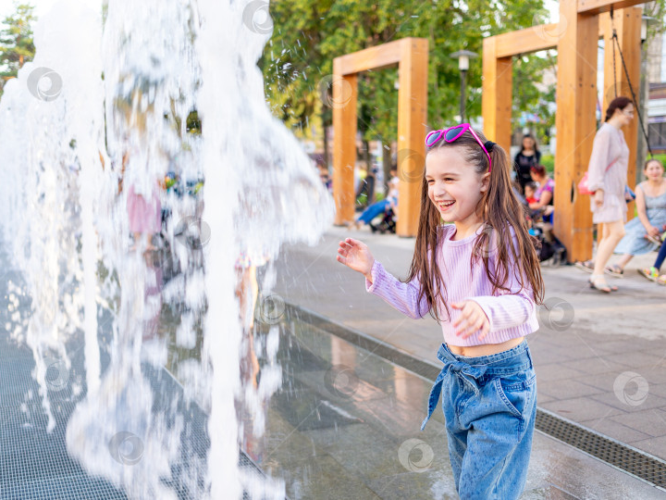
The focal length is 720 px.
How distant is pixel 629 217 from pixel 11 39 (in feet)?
91.3

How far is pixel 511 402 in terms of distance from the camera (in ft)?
7.16

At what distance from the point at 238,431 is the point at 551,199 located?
8.29 metres

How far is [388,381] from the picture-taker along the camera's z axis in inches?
191

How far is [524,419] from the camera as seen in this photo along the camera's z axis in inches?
85.2

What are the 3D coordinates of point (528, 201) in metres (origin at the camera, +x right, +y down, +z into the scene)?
(3.05, -0.76, 11.31)

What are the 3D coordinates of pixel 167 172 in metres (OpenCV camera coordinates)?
(-2.62, -1.23, 11.42)

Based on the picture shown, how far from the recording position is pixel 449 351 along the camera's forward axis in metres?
2.41

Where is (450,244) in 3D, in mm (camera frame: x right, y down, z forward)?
(380, -17, 2355)

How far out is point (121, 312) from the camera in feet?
24.4

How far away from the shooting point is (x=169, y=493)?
3089 mm

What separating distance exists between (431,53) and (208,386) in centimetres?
1902

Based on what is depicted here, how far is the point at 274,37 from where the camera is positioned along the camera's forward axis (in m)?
23.5

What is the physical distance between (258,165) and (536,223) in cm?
707

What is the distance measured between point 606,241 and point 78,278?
6.85m

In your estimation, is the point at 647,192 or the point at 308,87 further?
the point at 308,87

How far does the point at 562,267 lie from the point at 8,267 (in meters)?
7.77

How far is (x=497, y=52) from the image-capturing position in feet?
38.3

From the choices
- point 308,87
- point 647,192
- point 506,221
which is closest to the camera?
point 506,221

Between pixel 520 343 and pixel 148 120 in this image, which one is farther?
pixel 148 120

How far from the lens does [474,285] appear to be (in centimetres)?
226

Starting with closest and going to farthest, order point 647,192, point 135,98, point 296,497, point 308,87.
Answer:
1. point 296,497
2. point 135,98
3. point 647,192
4. point 308,87

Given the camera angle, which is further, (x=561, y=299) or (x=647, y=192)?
(x=647, y=192)
